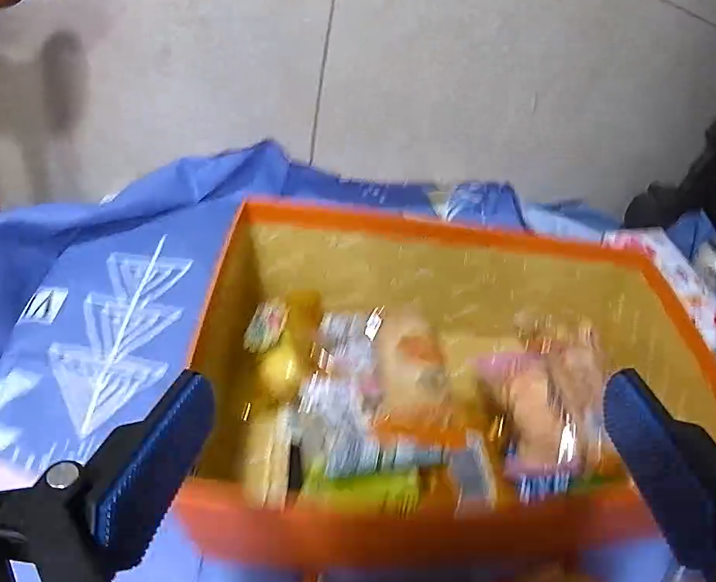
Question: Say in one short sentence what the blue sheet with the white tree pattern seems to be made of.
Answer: It seems to be made of fabric.

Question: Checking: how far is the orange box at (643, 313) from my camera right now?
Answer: Approximately 0.348 metres

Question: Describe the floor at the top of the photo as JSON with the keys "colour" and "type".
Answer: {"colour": "light grey", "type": "tiles"}

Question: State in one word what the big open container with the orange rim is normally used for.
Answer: Storage

